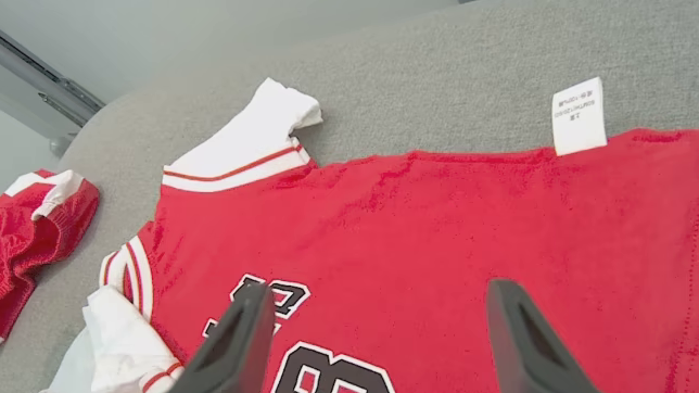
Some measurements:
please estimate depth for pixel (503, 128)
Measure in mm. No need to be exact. Approx. 328mm.
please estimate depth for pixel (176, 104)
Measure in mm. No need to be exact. Approx. 604mm.
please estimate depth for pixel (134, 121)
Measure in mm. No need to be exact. Approx. 646mm.
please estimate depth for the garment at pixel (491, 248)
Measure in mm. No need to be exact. Approx. 284mm.
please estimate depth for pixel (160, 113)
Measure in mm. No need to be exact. Approx. 612mm.
